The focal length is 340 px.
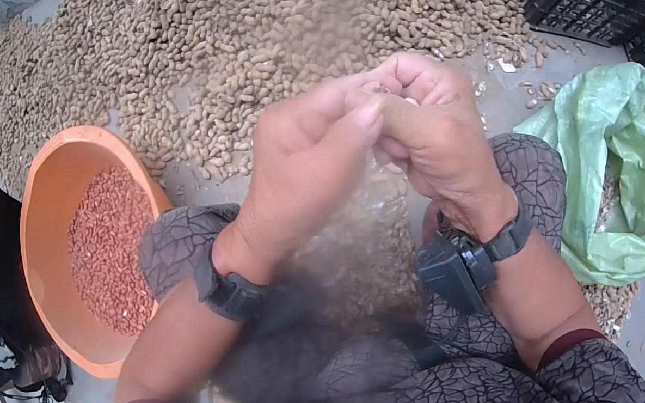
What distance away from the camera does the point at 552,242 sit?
0.905ft

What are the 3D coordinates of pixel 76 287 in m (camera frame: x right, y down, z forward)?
(-0.640, 0.228, 0.675)

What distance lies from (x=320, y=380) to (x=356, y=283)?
31.0 cm

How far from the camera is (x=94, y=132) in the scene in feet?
1.739

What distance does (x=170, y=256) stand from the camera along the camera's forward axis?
25.3 centimetres

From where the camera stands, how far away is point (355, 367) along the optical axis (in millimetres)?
316

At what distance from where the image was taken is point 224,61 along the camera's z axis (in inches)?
26.60

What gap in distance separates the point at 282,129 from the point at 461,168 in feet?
0.338

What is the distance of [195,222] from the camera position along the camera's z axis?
272 mm

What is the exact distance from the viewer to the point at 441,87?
0.188 metres

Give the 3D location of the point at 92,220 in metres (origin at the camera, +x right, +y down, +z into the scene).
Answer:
(-0.556, 0.053, 0.667)

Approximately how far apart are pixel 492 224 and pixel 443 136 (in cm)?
8.3

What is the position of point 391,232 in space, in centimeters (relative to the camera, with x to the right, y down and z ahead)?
(13.2, 6.1, 63.7)

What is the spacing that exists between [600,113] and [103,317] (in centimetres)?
109.9

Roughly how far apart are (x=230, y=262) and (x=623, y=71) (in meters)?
0.652

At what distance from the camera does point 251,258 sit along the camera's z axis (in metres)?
0.192

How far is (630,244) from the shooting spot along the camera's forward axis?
1.386 feet
